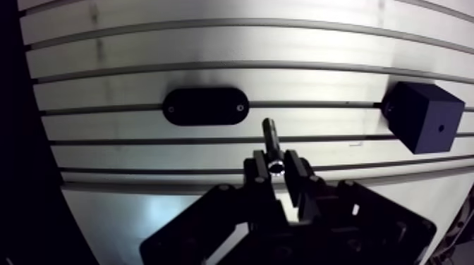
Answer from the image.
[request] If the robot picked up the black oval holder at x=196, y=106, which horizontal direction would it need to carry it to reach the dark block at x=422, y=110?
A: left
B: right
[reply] B
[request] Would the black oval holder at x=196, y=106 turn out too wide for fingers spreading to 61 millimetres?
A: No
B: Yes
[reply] A
